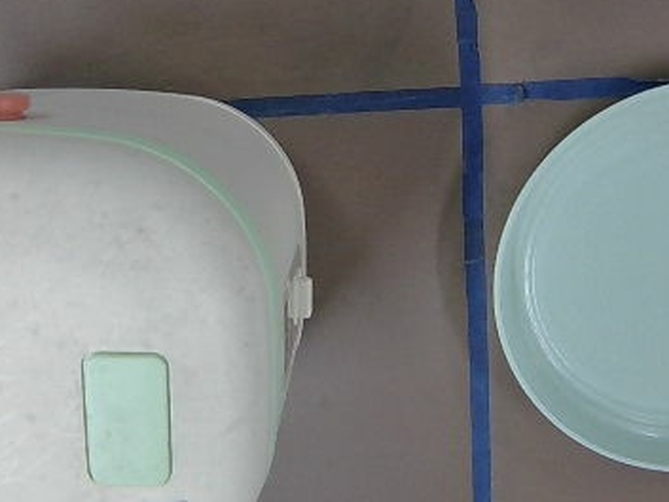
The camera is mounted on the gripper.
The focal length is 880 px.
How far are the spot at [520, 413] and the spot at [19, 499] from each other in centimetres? 27 cm
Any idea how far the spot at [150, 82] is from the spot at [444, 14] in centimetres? 15 cm
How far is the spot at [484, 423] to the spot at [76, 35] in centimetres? 29 cm
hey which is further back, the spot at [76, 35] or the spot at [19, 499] the spot at [76, 35]
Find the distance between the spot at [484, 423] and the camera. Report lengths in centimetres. 47 cm
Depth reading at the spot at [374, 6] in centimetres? 41 cm
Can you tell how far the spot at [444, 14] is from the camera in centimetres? 41 cm
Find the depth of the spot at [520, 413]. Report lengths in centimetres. 47 cm
